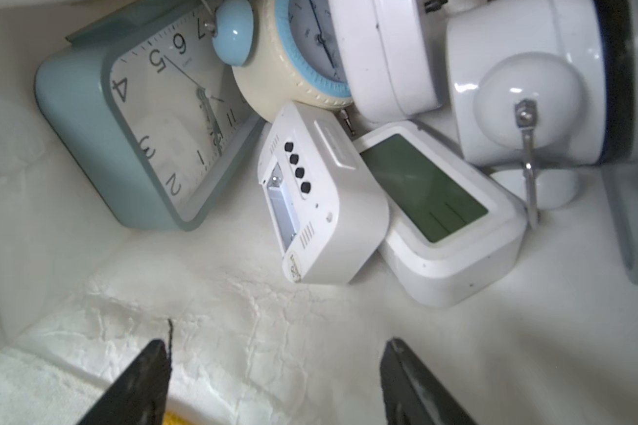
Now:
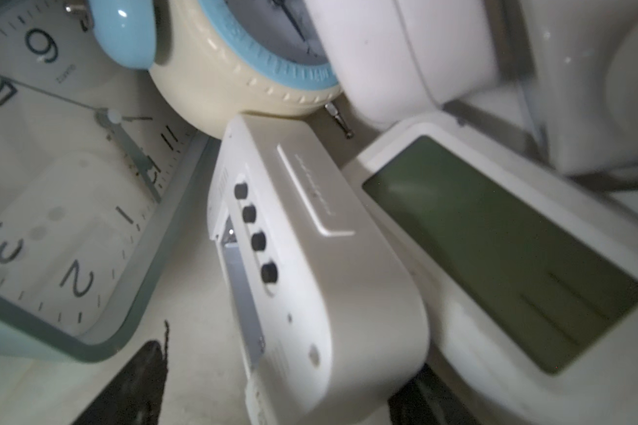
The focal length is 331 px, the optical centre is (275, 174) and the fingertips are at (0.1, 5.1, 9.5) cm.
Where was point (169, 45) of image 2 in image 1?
[253, 55]
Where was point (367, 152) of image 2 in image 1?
[364, 137]
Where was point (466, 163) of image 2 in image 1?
[418, 150]
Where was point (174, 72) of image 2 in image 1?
[251, 71]
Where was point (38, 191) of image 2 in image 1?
[166, 126]
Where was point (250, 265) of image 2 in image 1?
[292, 186]
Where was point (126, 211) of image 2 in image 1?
[201, 155]
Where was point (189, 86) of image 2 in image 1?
[258, 81]
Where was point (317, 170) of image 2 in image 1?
[336, 136]
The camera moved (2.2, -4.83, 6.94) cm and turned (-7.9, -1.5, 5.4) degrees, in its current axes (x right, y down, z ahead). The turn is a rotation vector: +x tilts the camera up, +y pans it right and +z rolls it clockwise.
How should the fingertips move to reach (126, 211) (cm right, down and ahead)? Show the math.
In image 1: (201, 155)
Lens distortion: small
Corrected for the turn = (201, 155) rotated by (7.9, 1.5, -5.4) degrees = (205, 116)
Shift in y = 116 - 211 = -95 px
Pixels from centre = 116 - 174 = -58 px
Depth = (focal length · move down - pixels from centre · move ahead) / shift = (331 · (-4.83) - (-58) · 6.94) / (-95) = (-1598.73 - (-402.52)) / (-95) = -1196.21 / (-95) = 12.6 cm
Right of the camera = (x - centre x) · depth / focal length = (126 - 275) · 12.6 / 331 = -5.7 cm
Down from the camera = (y - centre y) · depth / focal length = (211 - 174) · 12.6 / 331 = 1.4 cm
From the fingertips = (right, down, depth) - fingertips = (-5.7, 1.4, 12.6) - (0.1, 5.1, 9.5) = (-5.8, -3.7, 3.1) cm
Between the fingers? no
